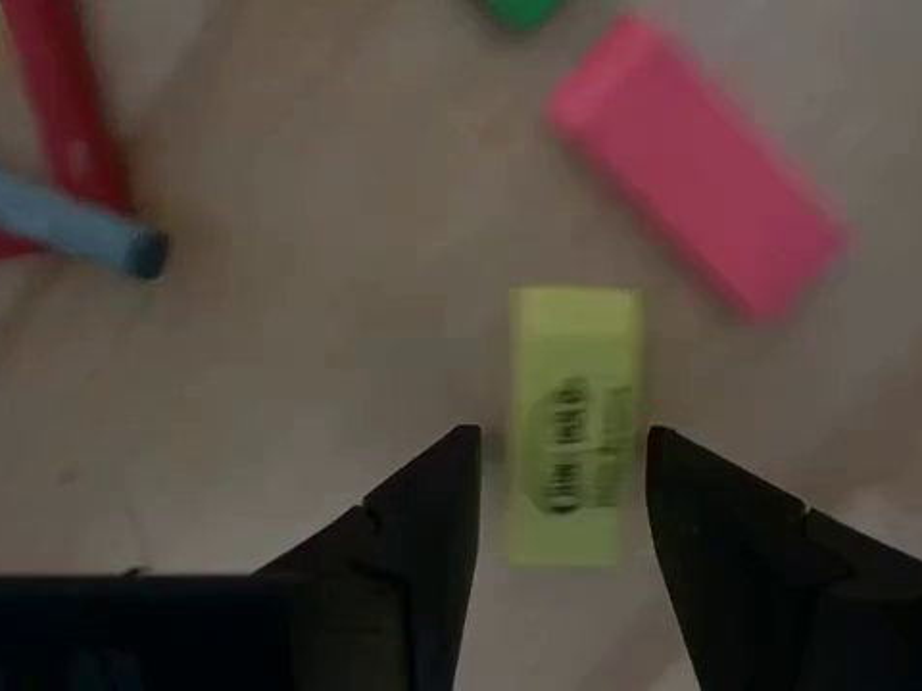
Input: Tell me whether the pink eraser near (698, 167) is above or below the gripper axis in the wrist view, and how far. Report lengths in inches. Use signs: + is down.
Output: -1.9
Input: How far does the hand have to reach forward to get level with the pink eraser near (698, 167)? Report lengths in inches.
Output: 0.3
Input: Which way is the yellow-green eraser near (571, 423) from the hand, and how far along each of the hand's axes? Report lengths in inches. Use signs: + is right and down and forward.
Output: (0.0, -0.2, 0.1)
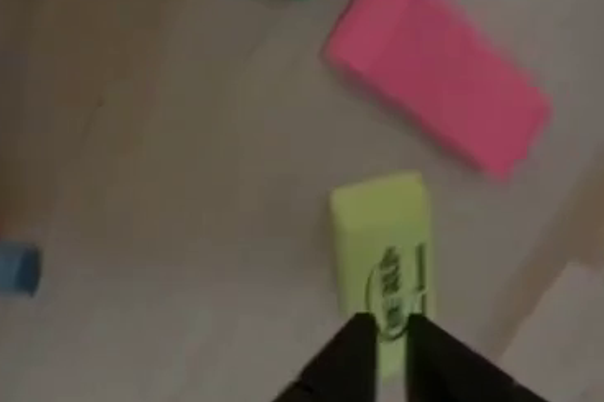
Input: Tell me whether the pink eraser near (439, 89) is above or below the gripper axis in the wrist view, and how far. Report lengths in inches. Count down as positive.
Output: -1.9
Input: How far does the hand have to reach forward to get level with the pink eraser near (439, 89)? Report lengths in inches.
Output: 0.6
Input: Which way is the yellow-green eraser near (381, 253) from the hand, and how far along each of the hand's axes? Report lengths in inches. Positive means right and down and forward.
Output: (-0.1, -0.5, 0.7)
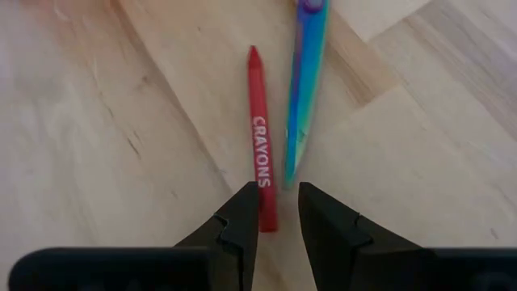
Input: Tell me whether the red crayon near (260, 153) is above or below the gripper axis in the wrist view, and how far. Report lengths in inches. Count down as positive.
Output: -0.5
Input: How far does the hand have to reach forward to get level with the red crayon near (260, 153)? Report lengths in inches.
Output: 0.5
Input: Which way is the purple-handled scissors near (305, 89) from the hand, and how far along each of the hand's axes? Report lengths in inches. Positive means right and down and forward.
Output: (0.5, -1.5, 0.9)
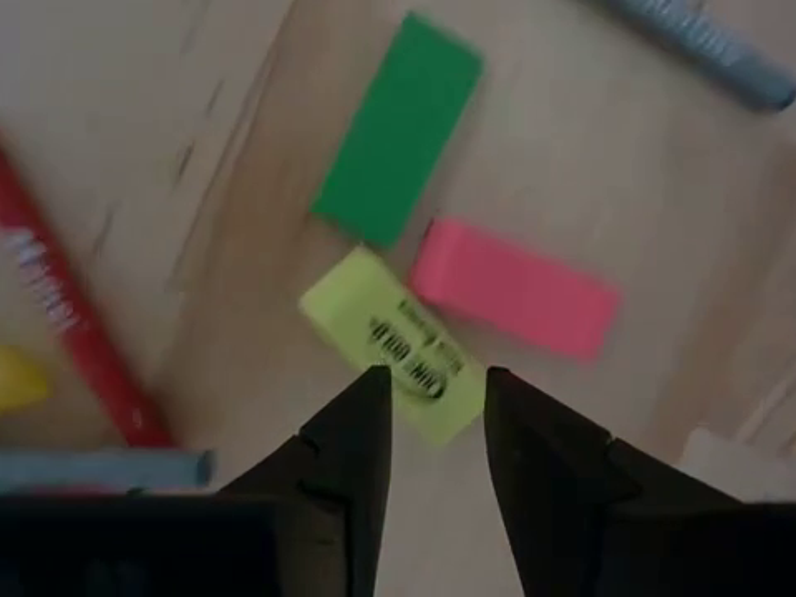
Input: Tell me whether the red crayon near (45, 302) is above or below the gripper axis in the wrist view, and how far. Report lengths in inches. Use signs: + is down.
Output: -0.7
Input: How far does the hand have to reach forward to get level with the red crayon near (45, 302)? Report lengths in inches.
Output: 0.3
